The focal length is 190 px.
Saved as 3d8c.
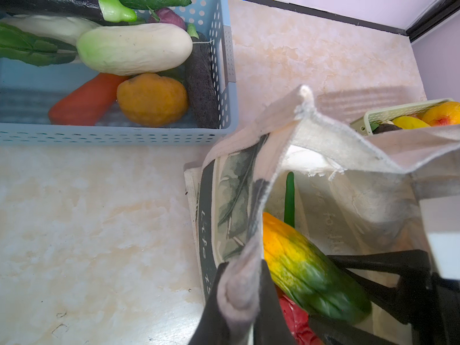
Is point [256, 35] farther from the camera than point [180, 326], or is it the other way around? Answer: That's point [256, 35].
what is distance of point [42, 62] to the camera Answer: 21.4 cm from the camera.
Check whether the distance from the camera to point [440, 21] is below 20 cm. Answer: no
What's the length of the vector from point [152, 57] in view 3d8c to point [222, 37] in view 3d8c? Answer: Somewhere around 9.8 cm.
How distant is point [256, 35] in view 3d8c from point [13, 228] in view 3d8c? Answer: The distance is about 45.6 cm.
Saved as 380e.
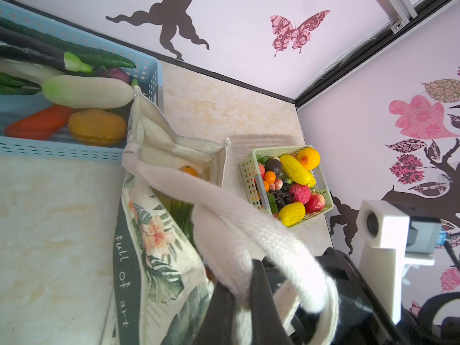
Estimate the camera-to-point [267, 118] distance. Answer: 69.7 cm or so.
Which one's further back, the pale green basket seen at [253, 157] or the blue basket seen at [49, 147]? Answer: The pale green basket.
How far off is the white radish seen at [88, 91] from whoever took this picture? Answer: Close to 33.3 cm.
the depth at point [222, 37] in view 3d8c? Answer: Its depth is about 25.9 cm.
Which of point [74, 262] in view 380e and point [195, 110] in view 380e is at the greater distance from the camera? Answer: That's point [195, 110] in view 380e.
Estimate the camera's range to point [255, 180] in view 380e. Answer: Depth: 50.8 cm.
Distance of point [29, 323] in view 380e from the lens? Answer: I'd estimate 28.7 cm.
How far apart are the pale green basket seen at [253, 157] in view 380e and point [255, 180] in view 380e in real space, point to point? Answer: Straight line: 5.8 cm.
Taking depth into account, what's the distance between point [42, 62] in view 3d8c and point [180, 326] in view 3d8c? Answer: Just about 33.6 cm.
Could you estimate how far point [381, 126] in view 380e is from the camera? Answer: Depth: 61.8 cm.
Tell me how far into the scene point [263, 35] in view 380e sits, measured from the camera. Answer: I'd estimate 56.6 cm.
